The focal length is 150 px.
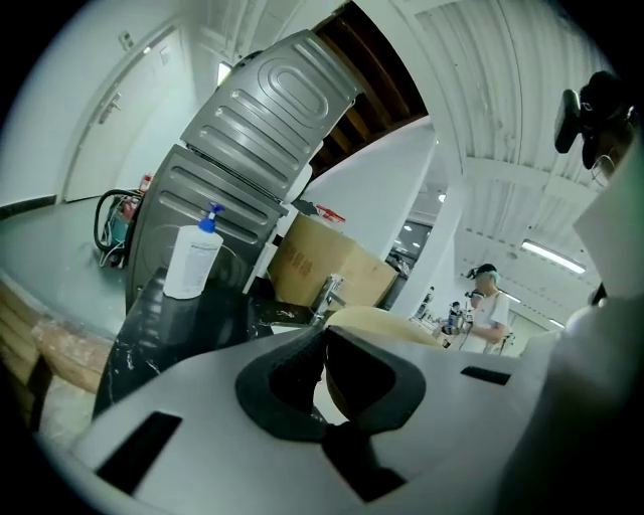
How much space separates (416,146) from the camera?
1.220 metres

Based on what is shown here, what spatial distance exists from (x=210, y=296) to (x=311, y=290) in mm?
424

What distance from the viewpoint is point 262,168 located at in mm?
526

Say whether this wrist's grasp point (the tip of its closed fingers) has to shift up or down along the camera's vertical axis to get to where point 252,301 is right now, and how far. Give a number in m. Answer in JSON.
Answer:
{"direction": "down", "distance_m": 0.080}

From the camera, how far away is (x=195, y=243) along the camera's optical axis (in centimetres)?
22.3

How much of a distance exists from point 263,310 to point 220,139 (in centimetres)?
59.5

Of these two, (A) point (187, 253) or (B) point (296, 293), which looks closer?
(A) point (187, 253)

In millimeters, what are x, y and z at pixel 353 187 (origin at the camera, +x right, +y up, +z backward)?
(360, 765, -1647)

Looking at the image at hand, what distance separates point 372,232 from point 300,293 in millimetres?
854

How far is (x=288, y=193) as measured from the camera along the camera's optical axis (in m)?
0.650

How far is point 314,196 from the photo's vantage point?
220.3 centimetres

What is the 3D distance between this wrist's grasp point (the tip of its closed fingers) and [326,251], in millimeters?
566

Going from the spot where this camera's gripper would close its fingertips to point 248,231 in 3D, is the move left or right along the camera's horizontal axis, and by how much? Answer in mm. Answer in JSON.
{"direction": "left", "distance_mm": 316}

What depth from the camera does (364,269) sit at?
70.1cm

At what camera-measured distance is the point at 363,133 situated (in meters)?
1.444

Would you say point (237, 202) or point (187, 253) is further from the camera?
point (237, 202)

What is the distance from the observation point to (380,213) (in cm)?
126.7

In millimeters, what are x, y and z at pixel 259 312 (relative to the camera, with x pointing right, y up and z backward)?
(-164, -153, -364)

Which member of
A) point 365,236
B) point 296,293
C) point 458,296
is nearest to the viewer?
point 296,293

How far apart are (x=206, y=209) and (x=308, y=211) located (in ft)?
2.992

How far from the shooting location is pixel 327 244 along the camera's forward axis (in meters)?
0.681

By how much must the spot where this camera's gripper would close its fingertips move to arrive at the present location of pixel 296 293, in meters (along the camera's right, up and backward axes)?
(-0.137, -0.142, -0.623)

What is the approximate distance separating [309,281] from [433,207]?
5.487 meters

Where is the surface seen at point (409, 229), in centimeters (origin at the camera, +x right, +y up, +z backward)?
(344.0, 95.6, -551.8)

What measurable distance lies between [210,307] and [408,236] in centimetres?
633.2

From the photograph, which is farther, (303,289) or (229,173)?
(303,289)

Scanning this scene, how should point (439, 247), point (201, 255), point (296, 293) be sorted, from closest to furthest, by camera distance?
1. point (201, 255)
2. point (296, 293)
3. point (439, 247)
